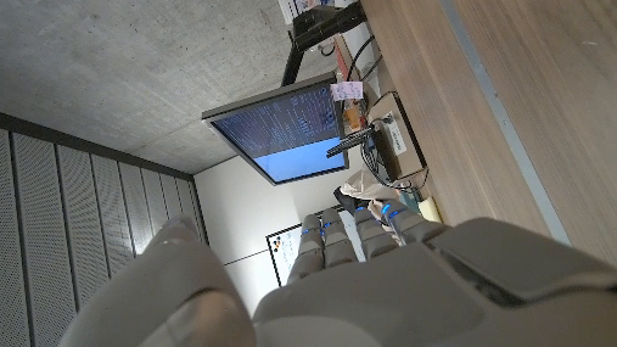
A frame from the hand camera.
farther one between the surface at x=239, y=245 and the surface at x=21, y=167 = the surface at x=239, y=245
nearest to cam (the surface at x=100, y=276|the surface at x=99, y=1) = the surface at x=99, y=1
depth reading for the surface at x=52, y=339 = 1044 mm
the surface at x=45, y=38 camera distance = 993 mm
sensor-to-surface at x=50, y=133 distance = 1383 mm
